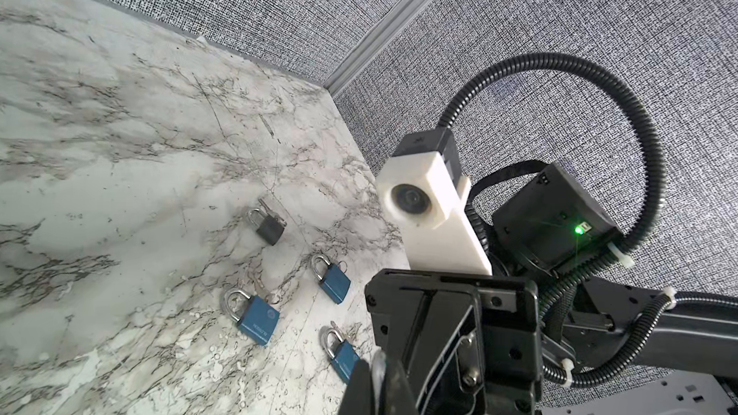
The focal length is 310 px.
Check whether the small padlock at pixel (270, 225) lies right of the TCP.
no

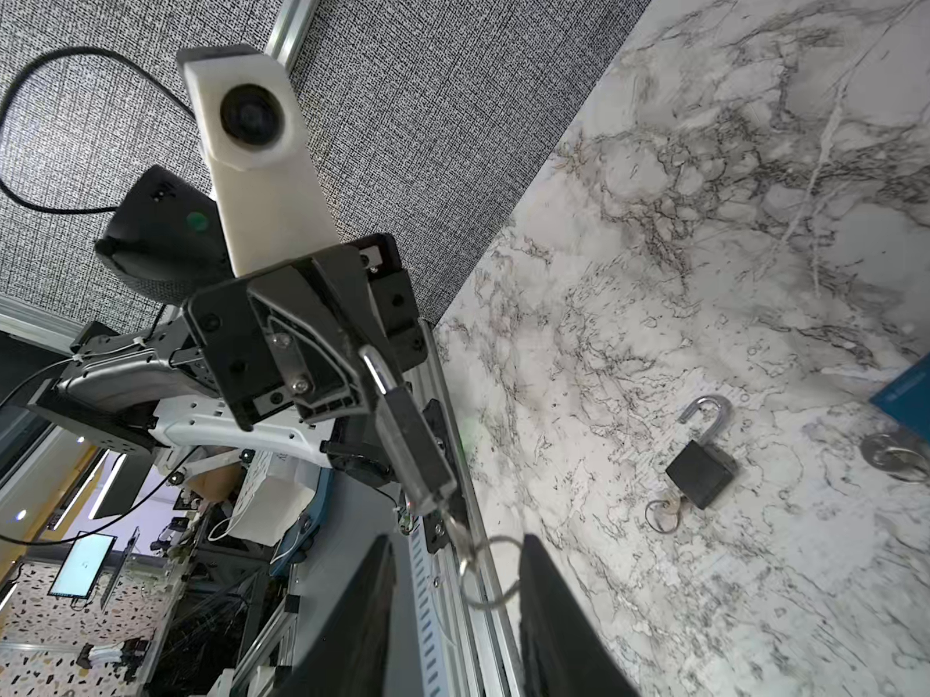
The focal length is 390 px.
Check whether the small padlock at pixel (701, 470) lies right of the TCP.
yes

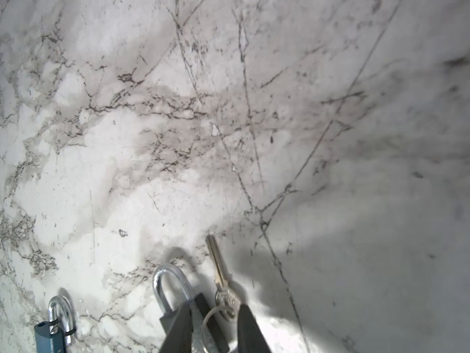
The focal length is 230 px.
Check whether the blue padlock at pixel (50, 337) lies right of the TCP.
no

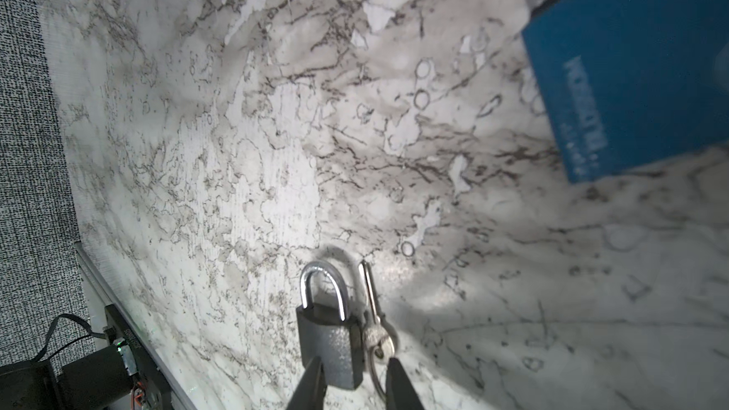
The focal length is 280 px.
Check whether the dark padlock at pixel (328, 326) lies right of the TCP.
no

